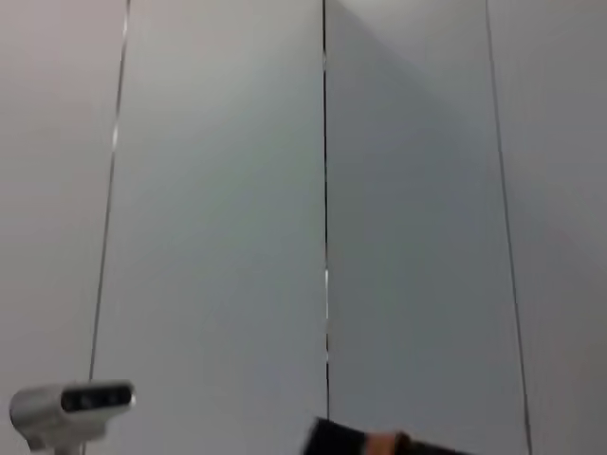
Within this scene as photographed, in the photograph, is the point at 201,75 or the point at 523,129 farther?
the point at 201,75

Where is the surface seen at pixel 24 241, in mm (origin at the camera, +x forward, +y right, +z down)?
(850, -419, 18)

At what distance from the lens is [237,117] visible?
3.519 feet

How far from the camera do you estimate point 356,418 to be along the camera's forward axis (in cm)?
99.6

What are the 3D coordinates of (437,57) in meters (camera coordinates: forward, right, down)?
(0.918, 0.203, -0.273)

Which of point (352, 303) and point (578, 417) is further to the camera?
point (352, 303)

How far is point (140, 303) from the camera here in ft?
3.01

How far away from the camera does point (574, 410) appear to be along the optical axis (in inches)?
26.72

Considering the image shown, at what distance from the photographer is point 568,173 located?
71.4cm

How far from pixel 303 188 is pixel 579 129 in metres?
0.54

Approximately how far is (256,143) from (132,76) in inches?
9.67

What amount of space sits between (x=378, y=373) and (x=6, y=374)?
0.56 m

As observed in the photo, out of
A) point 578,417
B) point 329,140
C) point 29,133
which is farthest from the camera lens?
point 329,140

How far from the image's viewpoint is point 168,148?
0.99 metres

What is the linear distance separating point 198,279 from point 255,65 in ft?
1.41

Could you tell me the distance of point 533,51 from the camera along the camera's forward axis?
30.47 inches

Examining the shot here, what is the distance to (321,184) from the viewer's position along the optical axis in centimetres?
113.6

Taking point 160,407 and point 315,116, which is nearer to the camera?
point 160,407

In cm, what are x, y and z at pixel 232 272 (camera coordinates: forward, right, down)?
(101.0, -13.6, 7.7)

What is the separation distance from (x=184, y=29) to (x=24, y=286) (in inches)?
20.59

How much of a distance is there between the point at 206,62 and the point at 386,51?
12.88 inches

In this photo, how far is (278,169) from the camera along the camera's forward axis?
109.7 centimetres

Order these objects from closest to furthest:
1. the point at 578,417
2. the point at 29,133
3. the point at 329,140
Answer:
the point at 578,417, the point at 29,133, the point at 329,140
